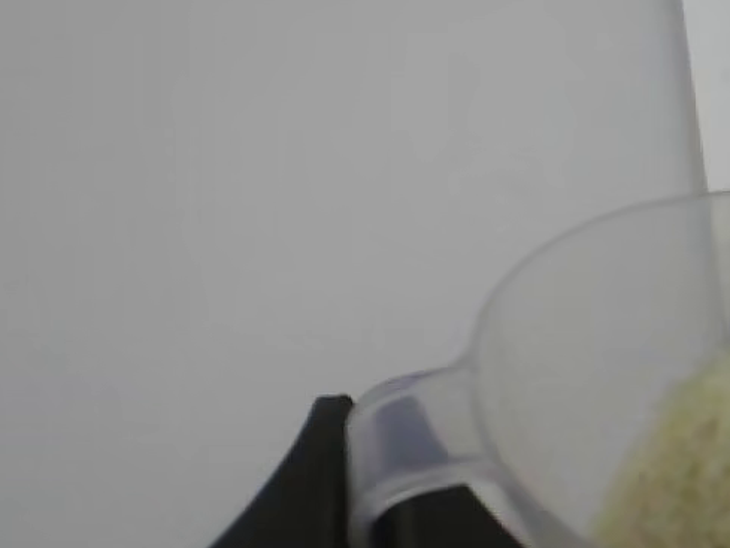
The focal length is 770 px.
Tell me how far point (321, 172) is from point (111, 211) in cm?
11.9

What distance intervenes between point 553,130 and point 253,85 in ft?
0.571

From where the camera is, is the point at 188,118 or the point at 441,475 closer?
the point at 441,475

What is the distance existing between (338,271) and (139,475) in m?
0.159

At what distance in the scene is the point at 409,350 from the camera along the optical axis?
1.429 ft

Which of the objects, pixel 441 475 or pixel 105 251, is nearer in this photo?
pixel 441 475

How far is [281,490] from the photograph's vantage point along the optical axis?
0.297 feet

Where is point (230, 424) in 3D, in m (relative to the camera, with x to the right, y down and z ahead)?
(-0.076, 0.085, 0.434)

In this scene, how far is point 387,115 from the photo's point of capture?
1.455 ft

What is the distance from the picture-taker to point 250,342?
437 millimetres

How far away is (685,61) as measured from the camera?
454 mm

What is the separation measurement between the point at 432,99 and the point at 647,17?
0.136m

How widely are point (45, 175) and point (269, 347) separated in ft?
0.512

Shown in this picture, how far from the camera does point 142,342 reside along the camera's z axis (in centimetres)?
43.1

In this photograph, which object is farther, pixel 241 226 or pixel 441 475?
pixel 241 226

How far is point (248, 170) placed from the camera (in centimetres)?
43.7

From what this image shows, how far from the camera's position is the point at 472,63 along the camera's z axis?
448 millimetres

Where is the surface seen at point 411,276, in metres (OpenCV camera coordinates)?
(0.026, 0.002, 0.437)

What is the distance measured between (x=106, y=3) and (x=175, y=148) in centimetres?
8.9

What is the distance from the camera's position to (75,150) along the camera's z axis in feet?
1.411

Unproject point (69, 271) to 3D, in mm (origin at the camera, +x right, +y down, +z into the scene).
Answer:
(-164, -2, 429)
